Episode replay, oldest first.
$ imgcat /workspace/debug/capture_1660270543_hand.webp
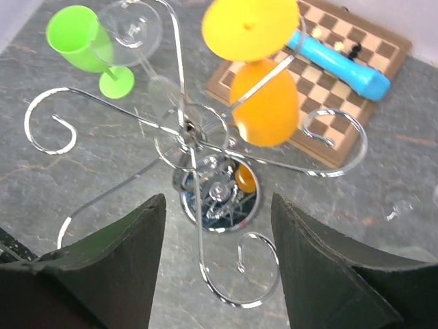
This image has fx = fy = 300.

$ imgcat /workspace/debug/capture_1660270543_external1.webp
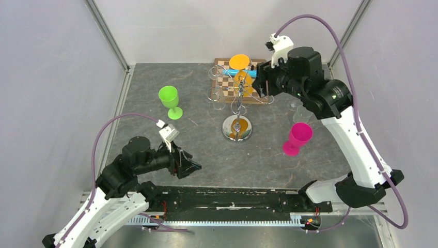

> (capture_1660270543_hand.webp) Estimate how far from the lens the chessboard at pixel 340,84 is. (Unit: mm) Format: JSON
{"value_mm": 546}
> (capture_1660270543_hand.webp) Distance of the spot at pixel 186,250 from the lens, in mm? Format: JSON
{"value_mm": 522}
